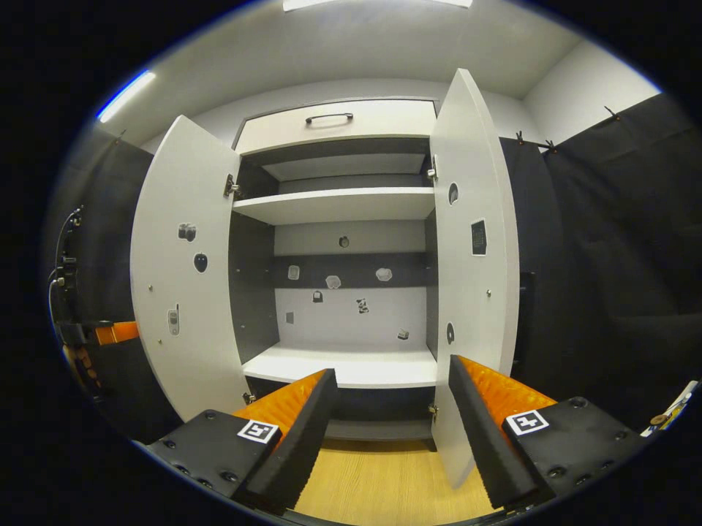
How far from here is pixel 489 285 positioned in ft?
0.447

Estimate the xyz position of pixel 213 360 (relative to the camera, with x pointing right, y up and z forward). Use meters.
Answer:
(-0.205, -0.153, 0.267)

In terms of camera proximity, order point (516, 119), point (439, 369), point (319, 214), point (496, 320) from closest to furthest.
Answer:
point (496, 320) < point (439, 369) < point (319, 214) < point (516, 119)

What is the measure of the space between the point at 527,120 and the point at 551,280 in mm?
1026

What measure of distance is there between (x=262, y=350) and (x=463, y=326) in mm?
388

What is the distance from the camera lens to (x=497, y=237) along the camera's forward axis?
0.124 m

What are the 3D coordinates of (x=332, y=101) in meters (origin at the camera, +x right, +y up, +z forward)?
(-0.045, 0.304, 0.303)

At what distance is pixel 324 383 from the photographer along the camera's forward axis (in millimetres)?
116

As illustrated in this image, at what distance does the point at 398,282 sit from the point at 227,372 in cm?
37.2

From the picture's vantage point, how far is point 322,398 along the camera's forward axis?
106 mm

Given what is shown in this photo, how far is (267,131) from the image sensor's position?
0.311 meters

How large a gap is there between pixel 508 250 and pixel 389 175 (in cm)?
40.1

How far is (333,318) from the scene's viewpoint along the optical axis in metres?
0.480

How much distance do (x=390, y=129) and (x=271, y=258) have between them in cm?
36.6

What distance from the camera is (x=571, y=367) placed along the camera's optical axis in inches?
15.27

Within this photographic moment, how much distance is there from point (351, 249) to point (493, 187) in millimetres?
372

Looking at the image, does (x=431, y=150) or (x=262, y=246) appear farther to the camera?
(x=262, y=246)

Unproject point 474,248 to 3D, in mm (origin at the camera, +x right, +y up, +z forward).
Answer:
(97, 13, 166)

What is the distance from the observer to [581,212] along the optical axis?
0.398 meters

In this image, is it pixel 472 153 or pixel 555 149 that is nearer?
pixel 472 153

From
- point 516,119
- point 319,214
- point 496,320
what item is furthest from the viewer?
point 516,119

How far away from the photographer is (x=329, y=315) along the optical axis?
1.578 ft
